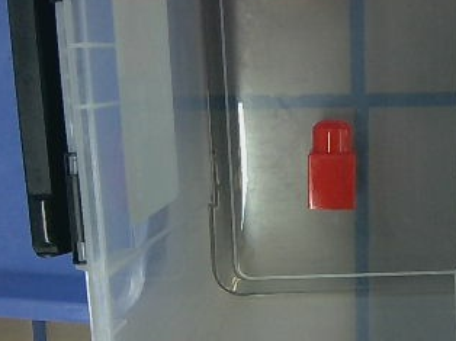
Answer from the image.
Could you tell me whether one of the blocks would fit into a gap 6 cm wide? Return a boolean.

true

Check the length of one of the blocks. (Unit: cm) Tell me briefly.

5.8 cm.

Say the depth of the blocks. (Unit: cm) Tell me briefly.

I'd say 43.5 cm.

